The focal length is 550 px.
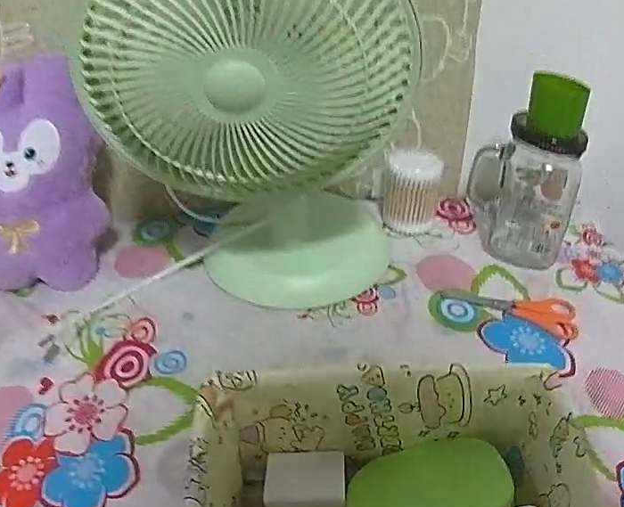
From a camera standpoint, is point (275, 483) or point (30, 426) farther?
point (30, 426)

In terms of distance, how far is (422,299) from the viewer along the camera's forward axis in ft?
1.550

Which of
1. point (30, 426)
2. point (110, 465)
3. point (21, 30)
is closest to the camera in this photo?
point (110, 465)

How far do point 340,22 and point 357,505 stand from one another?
0.264 meters

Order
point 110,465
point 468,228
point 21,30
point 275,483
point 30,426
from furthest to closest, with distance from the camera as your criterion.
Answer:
point 468,228 > point 21,30 > point 30,426 > point 110,465 > point 275,483

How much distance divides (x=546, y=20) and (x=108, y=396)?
1.827 feet

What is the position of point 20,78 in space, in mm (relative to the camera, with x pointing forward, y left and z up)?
(449, 264, 181)

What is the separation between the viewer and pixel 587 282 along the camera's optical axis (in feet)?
1.649

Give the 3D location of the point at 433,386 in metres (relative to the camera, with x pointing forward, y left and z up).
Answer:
(0.283, -0.066, -0.069)

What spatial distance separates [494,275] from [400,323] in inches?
4.79

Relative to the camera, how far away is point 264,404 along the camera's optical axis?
28.5 centimetres

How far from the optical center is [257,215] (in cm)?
51.8

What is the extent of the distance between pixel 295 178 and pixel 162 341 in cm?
17.7

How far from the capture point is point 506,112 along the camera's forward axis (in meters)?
0.576

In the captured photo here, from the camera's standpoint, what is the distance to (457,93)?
55.9 centimetres

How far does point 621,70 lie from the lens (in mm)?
551

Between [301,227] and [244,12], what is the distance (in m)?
0.247

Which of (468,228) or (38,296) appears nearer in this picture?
(38,296)

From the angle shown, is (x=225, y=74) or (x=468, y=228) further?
(x=468, y=228)

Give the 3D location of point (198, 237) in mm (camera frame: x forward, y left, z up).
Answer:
(553, 115, 18)

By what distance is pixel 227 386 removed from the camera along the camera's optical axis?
0.903 feet

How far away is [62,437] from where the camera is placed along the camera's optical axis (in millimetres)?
355

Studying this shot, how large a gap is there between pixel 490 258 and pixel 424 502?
315mm
